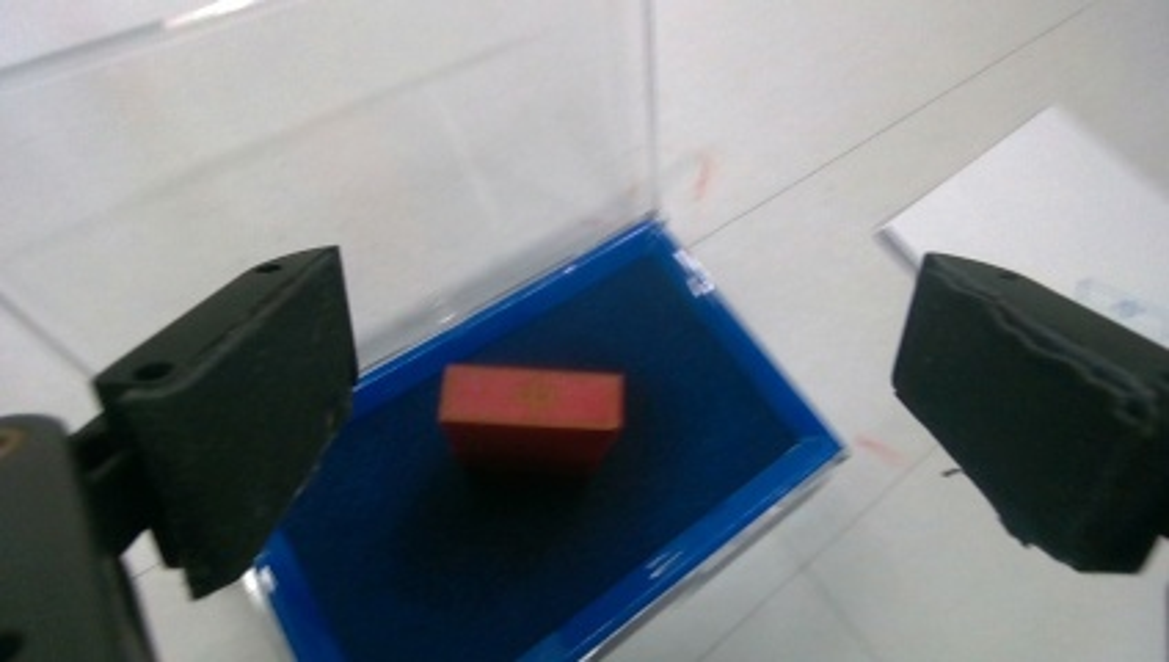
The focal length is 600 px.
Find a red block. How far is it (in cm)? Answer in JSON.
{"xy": [533, 415], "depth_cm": 11.0}
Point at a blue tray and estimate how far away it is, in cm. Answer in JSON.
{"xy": [718, 530], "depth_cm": 14.1}
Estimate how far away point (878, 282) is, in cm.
19.4
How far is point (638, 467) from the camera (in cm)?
14.7
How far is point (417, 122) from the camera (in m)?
0.202
